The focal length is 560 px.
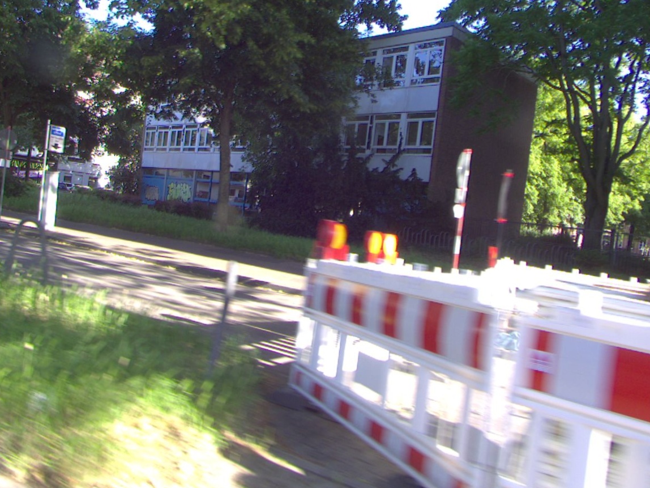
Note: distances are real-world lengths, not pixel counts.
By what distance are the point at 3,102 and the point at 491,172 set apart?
1058 inches

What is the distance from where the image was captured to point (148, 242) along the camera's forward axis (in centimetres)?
1676

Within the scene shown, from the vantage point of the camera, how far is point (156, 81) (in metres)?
19.3

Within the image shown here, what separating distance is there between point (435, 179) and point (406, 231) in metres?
3.76

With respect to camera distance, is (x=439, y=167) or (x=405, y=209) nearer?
(x=405, y=209)

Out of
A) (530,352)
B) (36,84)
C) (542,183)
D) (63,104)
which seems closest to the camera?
(530,352)

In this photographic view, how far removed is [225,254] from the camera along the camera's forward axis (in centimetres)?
1587

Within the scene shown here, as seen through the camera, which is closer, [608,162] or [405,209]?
[405,209]

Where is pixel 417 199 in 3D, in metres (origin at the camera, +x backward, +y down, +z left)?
(-27.93, -2.11, -4.56)

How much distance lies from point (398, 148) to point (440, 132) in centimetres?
279

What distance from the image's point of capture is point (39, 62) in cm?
2419

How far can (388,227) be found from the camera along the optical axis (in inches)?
1158

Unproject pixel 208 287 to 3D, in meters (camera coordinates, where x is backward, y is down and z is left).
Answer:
(-10.94, 0.81, 2.31)

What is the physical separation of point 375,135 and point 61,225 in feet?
64.3

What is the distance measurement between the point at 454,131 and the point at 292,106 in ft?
47.6

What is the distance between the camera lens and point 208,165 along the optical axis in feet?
146

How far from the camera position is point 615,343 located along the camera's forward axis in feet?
7.54

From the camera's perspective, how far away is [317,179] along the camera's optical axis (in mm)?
26455

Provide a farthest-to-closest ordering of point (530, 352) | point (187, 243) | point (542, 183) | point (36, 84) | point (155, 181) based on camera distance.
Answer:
point (155, 181)
point (542, 183)
point (36, 84)
point (187, 243)
point (530, 352)

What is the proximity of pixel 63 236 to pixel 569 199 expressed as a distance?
141ft

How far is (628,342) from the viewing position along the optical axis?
228 centimetres

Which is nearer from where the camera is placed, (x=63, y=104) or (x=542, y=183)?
(x=63, y=104)

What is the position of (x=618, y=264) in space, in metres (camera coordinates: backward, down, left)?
(-24.52, 0.84, -12.43)
